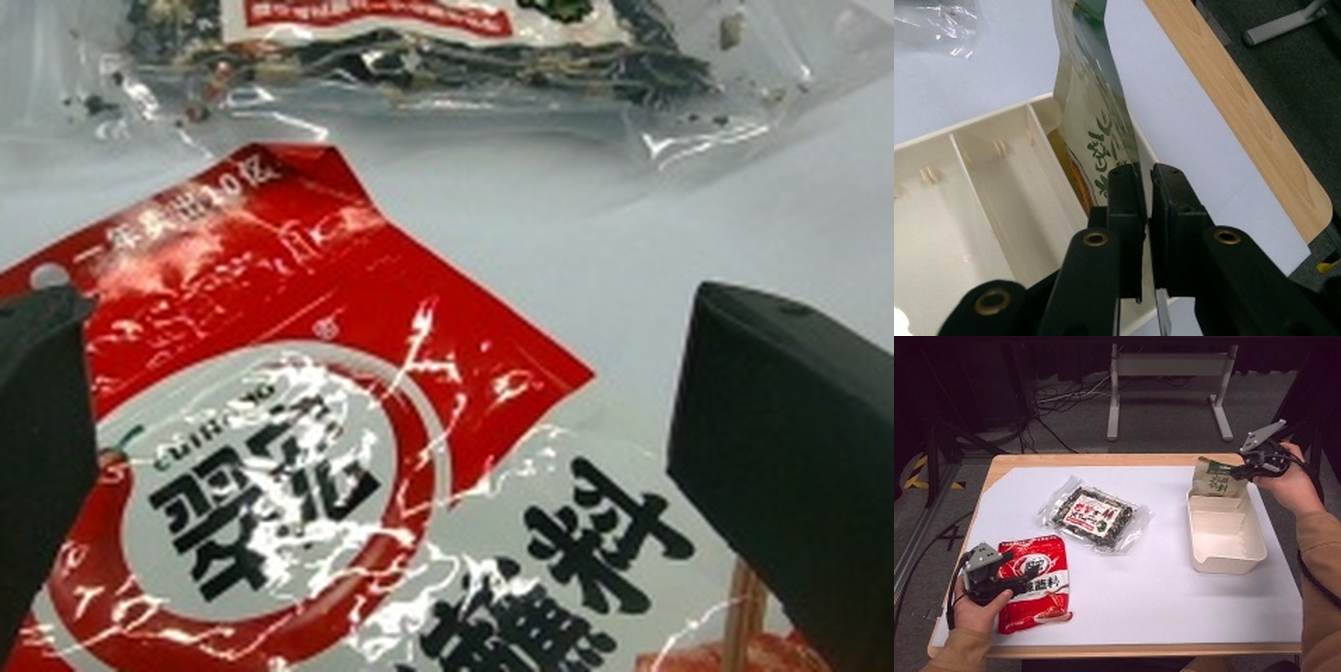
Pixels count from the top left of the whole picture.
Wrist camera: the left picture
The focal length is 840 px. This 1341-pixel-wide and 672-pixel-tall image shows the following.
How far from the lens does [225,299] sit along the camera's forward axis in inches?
7.12

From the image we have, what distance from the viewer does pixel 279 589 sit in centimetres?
14.3

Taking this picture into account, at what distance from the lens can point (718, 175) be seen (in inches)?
10.06

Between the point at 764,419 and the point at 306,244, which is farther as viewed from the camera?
the point at 306,244

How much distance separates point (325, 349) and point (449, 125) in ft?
0.278

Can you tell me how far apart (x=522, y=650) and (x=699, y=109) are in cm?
16.5

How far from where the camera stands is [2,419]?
76 mm

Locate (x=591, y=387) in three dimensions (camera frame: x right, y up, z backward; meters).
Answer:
(0.030, -0.011, -0.185)

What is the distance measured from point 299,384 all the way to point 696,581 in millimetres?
84

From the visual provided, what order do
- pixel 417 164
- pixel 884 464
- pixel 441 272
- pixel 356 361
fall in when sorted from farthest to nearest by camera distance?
1. pixel 417 164
2. pixel 441 272
3. pixel 356 361
4. pixel 884 464

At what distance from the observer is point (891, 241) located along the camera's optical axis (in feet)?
0.830

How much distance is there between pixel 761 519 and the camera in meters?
0.098

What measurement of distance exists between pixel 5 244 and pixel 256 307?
6.2 centimetres

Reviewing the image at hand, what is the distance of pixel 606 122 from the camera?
23.6 cm

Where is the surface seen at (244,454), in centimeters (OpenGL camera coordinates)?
(-4.0, -2.3, -15.9)

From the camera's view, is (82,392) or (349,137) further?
(349,137)

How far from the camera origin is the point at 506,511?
0.161m
